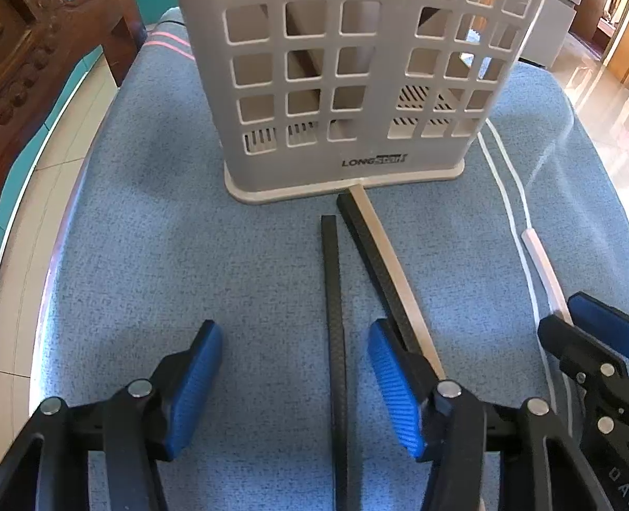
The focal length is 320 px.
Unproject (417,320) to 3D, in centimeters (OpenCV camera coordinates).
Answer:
(4.2, 2.6, 12.4)

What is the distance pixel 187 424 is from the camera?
0.07 meters

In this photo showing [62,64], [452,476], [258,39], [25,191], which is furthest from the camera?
[25,191]

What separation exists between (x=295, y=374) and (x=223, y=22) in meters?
0.12

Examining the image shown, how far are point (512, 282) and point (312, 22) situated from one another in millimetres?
144

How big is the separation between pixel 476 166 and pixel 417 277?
9.0 cm

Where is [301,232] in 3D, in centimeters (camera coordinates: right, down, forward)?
(-0.6, -1.0, 14.6)

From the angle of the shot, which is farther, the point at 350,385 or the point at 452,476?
the point at 350,385

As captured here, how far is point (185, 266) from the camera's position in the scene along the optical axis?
0.13m

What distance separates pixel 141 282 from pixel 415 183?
0.14 metres

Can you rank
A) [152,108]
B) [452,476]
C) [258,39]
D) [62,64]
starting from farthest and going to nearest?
[152,108]
[62,64]
[258,39]
[452,476]

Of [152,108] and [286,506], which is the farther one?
[152,108]

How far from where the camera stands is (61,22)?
9.4 centimetres

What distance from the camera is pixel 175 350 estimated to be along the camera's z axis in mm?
116

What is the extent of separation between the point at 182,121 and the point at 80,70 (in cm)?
121.6

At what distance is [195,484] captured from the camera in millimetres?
93

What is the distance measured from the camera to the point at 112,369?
0.10 meters

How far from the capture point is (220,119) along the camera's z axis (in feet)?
0.36

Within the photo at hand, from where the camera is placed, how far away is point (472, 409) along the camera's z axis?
0.07 m

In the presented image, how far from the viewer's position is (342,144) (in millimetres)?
133

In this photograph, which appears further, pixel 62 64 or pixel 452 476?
pixel 62 64

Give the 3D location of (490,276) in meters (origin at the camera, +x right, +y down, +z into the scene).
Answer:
(0.087, 0.010, 0.140)
